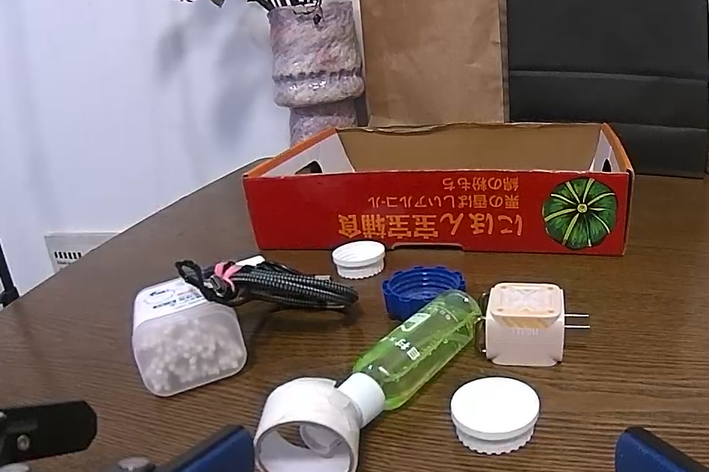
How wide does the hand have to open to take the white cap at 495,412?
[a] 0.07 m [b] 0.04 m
[b]
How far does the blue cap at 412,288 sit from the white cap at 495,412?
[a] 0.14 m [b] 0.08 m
[a]
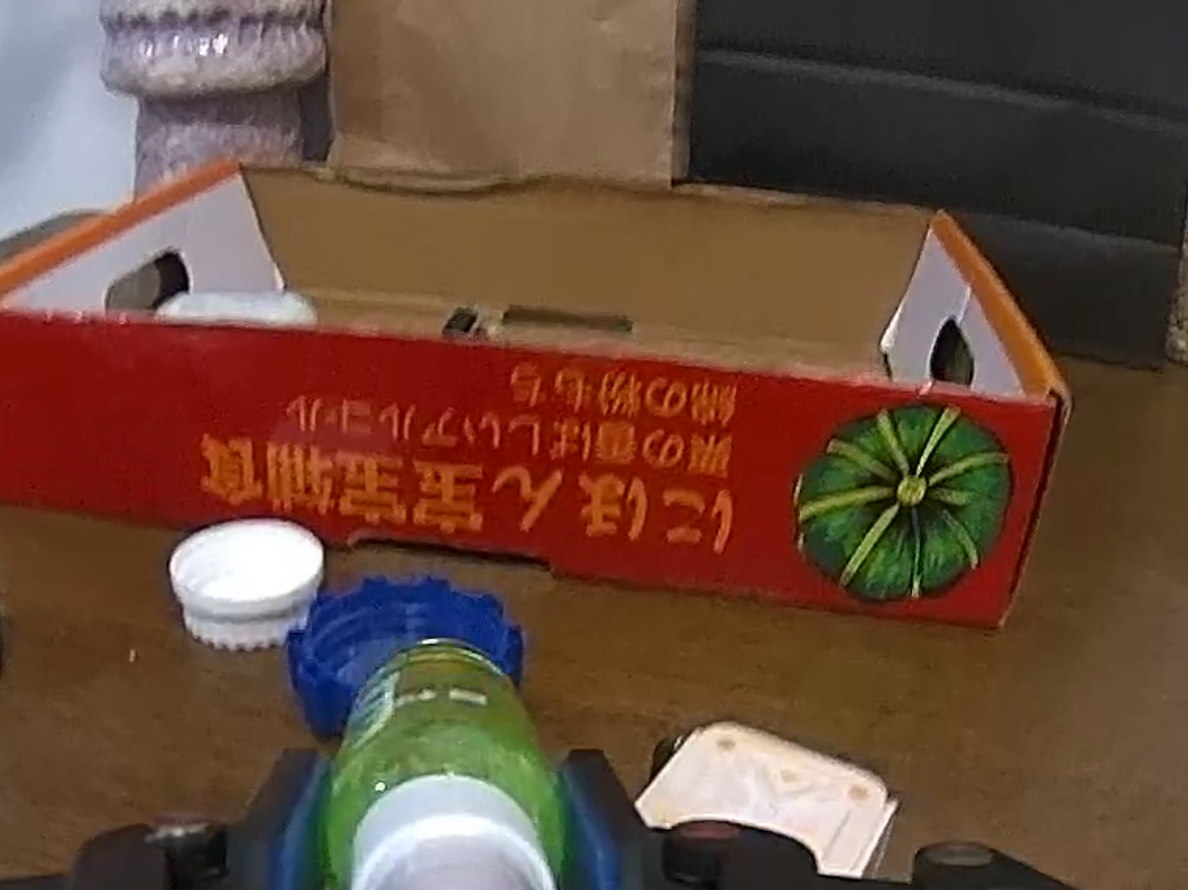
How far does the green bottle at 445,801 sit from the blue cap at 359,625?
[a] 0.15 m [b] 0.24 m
[a]
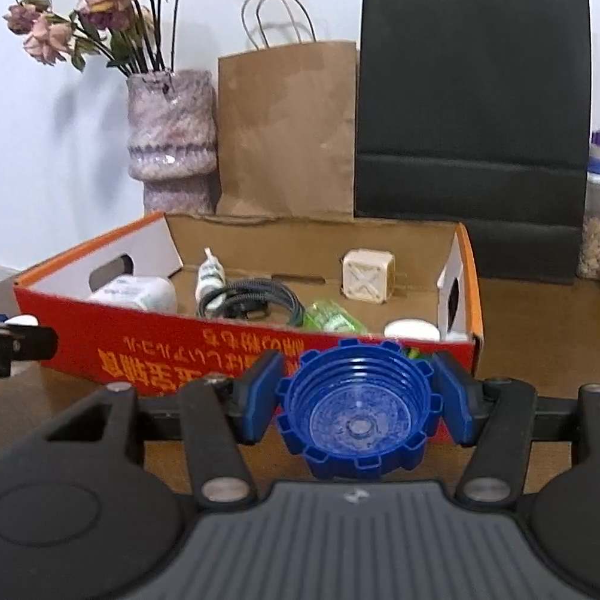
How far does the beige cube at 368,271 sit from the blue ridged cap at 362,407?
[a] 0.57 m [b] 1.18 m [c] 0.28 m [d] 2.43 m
[c]
